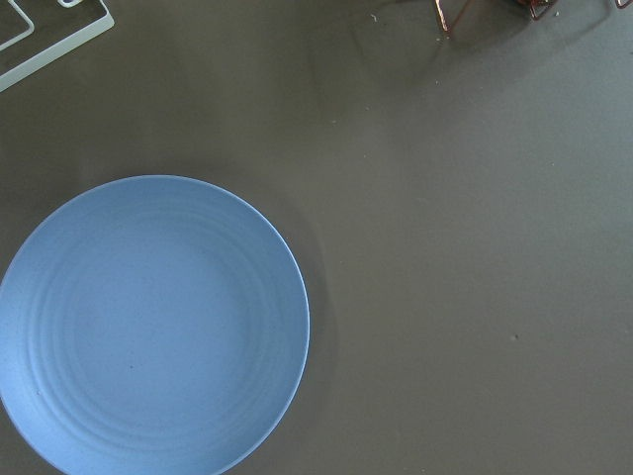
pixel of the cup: no cup in this image
plate position in the image: (149, 328)
